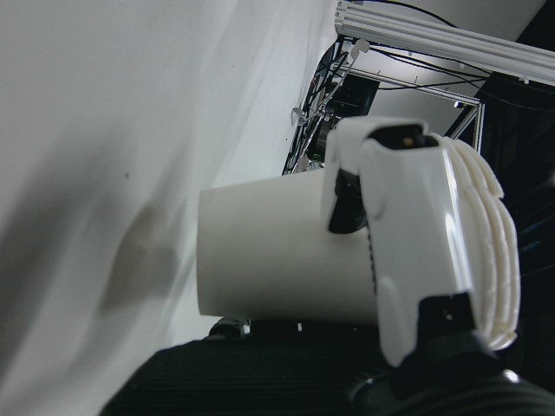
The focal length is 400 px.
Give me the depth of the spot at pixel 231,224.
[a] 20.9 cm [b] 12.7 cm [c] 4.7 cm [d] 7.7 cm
[b] 12.7 cm
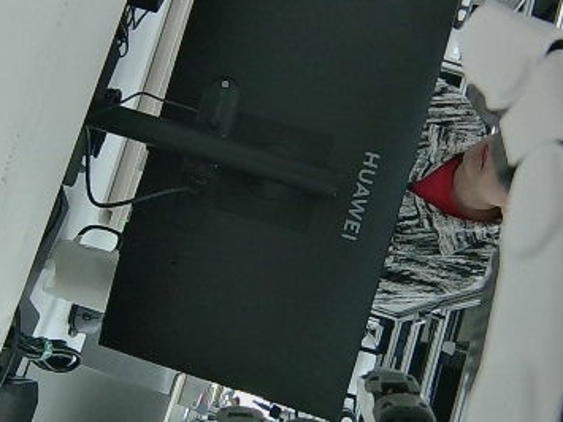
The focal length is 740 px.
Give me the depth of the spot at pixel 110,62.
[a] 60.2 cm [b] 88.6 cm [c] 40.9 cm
[b] 88.6 cm
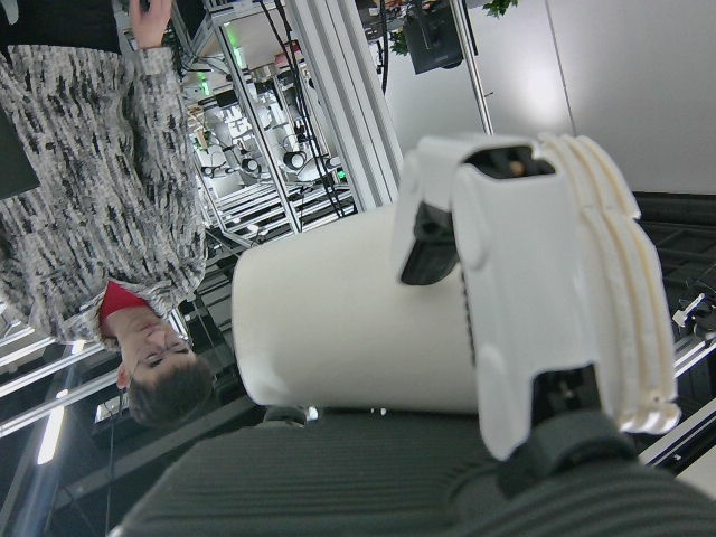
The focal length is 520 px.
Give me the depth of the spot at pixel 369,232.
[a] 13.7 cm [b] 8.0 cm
[a] 13.7 cm
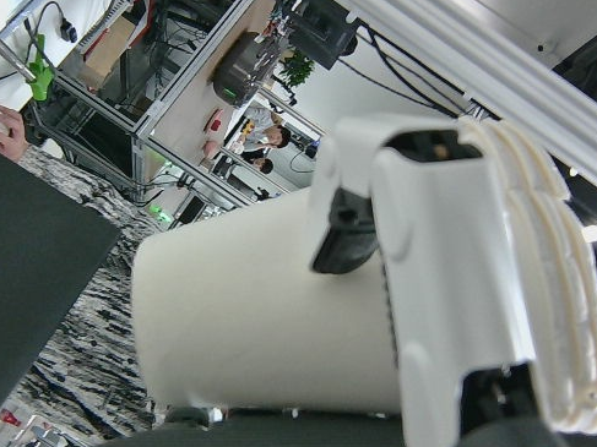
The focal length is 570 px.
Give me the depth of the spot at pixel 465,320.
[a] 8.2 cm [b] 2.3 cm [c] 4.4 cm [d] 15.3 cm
[a] 8.2 cm
